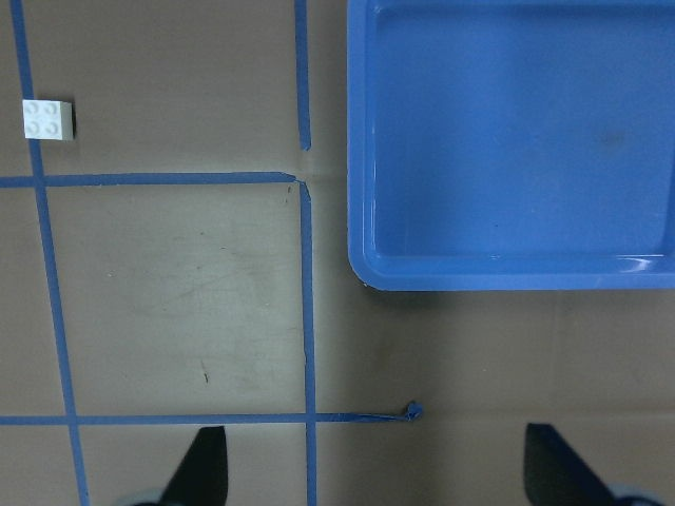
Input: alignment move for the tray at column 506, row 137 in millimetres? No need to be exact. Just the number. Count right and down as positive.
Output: (135, -132)
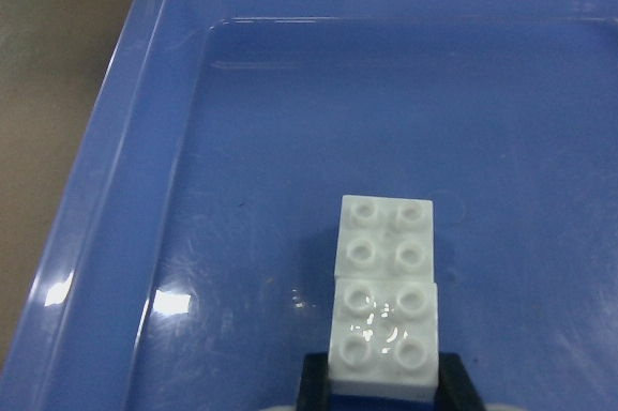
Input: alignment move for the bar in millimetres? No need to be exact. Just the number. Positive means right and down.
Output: (1, -33)
